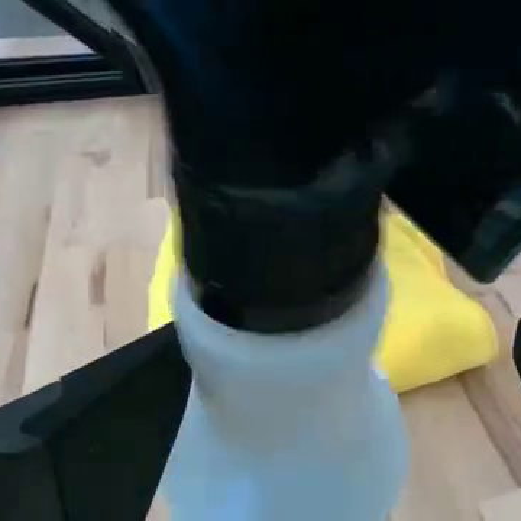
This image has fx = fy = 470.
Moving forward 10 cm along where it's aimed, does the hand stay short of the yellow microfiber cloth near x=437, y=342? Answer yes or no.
yes

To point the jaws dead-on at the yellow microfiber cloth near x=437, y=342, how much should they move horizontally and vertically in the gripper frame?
right 5.6 cm, down 8.0 cm

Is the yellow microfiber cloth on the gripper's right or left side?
right

